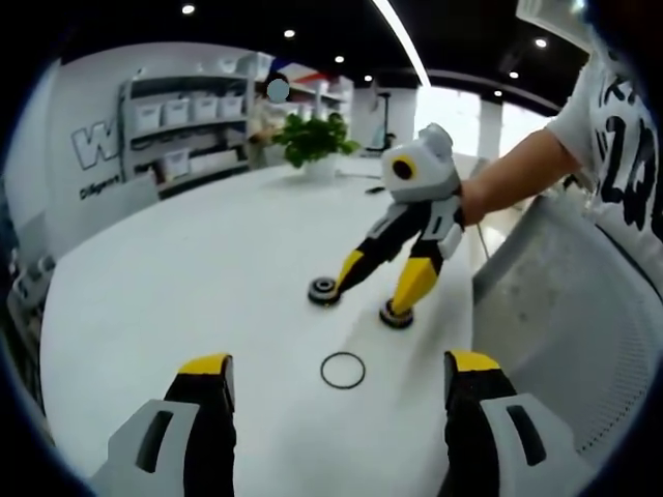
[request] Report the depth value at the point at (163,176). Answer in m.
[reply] Roughly 1.633m from the viewpoint.
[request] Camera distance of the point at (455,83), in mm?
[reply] I'd estimate 3424mm.
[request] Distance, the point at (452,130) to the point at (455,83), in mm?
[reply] About 1318mm.
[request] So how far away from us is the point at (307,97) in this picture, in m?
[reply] 3.046m from the camera.
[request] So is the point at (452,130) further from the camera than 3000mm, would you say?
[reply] yes
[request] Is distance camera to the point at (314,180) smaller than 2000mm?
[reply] yes
